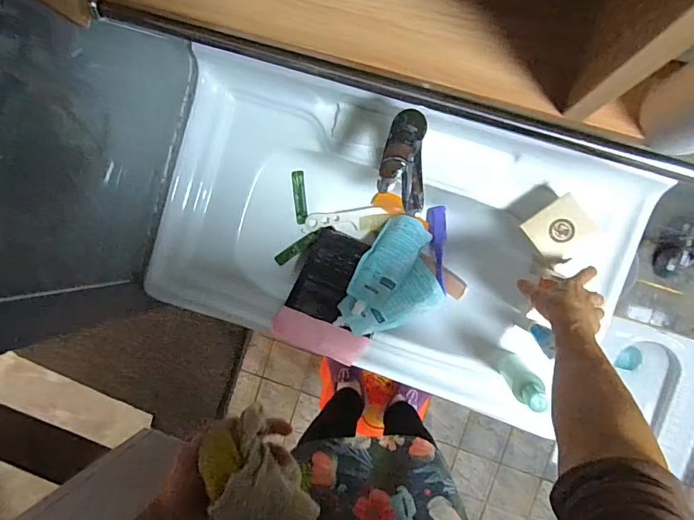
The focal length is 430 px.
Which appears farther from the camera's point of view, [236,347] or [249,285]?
[236,347]

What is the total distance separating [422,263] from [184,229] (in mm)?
455

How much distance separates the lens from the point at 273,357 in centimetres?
153.5

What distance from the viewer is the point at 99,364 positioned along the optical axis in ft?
4.776

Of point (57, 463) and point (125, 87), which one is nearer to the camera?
point (125, 87)

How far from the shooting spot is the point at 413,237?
83.2cm

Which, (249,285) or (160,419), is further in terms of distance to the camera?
(160,419)

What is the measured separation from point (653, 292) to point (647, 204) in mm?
940

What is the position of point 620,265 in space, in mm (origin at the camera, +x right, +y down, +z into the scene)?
(437, 9, 684)

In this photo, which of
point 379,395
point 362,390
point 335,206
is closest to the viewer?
point 335,206

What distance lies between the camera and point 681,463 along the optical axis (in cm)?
141.6

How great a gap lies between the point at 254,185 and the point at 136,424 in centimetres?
125.9

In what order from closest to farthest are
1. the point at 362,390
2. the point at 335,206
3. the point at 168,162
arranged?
the point at 168,162 < the point at 335,206 < the point at 362,390

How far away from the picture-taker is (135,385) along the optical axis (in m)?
1.515

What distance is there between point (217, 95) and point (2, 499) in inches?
64.30

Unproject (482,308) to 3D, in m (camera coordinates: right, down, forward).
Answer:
(0.253, 0.091, 0.803)

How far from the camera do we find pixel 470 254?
2.824 ft

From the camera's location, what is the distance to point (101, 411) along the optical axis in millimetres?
1608

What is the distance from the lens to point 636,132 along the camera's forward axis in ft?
0.956

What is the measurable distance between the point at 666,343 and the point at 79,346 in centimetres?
191.7

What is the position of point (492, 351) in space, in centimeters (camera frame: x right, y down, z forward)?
(26.1, 16.5, 77.1)

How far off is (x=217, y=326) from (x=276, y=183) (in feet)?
2.787

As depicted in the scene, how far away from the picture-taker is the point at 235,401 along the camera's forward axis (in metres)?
1.541
